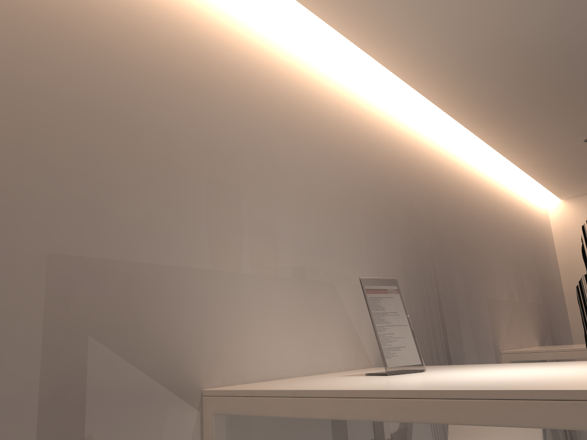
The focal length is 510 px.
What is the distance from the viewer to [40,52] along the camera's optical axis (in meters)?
1.35

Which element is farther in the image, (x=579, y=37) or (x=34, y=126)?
(x=579, y=37)

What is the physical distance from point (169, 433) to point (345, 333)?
95 centimetres

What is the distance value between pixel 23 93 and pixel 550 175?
4554 mm

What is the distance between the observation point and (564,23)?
2.40m

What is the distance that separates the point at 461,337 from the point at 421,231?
0.72 m

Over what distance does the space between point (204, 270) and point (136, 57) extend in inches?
27.8

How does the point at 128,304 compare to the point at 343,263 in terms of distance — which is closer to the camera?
the point at 128,304

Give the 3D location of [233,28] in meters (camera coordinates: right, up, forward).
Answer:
(-0.24, 0.75, 2.01)

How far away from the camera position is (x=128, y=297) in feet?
4.61

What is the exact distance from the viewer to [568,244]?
215 inches

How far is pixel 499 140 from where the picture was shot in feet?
12.4

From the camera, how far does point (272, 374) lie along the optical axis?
1.78 meters

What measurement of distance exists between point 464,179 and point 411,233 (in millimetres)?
1117

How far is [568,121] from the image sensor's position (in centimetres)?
352

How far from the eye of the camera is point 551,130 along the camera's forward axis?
3649 millimetres

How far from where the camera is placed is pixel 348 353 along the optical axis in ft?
7.08

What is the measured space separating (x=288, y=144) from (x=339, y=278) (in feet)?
2.02

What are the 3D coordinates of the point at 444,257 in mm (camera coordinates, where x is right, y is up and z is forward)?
(937, -233, 3153)

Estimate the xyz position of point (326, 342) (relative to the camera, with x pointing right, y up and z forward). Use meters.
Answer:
(0.13, -0.50, 2.05)

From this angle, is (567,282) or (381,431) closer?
(381,431)

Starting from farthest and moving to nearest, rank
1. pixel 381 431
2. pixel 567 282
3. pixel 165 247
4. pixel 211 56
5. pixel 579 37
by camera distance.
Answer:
pixel 567 282 > pixel 579 37 > pixel 381 431 > pixel 211 56 > pixel 165 247

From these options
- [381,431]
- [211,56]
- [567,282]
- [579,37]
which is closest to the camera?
[211,56]
